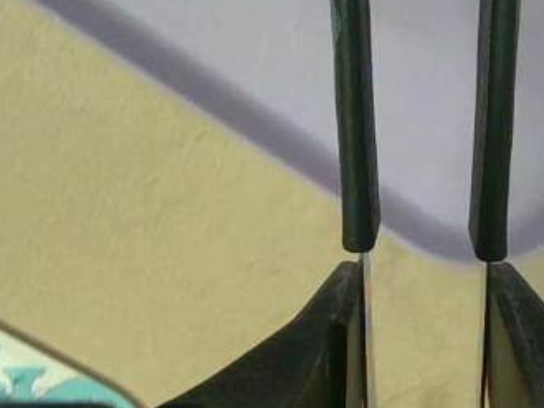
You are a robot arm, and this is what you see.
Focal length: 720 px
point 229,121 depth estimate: 21.9cm
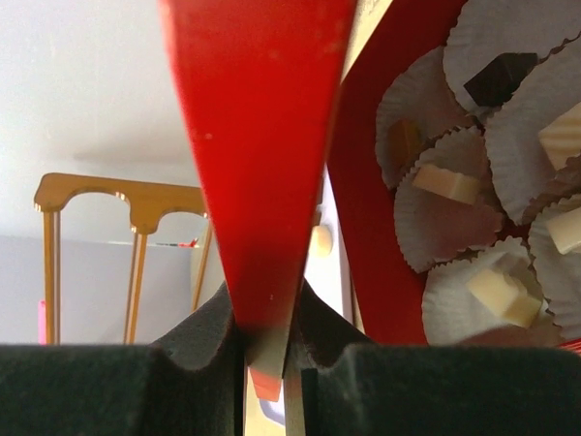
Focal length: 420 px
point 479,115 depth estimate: 24.1cm
